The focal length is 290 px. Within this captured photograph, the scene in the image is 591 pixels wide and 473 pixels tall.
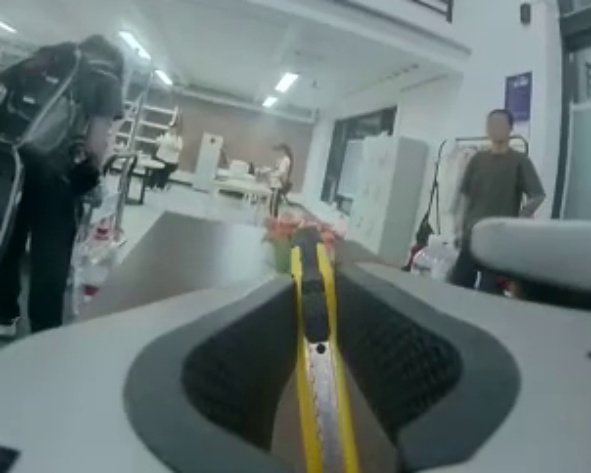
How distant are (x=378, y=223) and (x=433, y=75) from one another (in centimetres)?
200.1

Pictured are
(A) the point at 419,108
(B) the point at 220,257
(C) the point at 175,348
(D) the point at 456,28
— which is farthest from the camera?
(A) the point at 419,108

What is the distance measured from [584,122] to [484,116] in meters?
0.93

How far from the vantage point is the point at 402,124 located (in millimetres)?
3881

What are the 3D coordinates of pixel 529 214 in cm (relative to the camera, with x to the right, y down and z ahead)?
(132.8, -3.4, 145.2)

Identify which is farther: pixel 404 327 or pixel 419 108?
pixel 419 108

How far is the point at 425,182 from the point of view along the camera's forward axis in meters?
3.36

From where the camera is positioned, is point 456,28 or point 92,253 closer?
point 92,253

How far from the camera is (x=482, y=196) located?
1.62m

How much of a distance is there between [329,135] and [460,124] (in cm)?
324.5

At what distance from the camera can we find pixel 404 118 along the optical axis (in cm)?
382.4

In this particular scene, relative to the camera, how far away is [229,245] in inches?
37.07

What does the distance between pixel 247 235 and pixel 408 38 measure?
2650mm

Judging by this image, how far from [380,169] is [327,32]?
5.971 feet

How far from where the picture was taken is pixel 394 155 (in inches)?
128.08

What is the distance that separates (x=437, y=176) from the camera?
277.2 centimetres

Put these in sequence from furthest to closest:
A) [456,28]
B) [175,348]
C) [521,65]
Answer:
[456,28], [521,65], [175,348]

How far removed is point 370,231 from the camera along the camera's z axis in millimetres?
3732

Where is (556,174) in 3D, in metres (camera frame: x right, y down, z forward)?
(2.159, -0.334, 1.937)

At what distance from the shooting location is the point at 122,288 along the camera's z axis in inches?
20.99

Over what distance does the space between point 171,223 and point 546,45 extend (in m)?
2.95

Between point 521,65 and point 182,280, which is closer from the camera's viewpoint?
point 182,280

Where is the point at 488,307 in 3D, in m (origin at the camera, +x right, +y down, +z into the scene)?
(0.060, 0.027, 0.089)
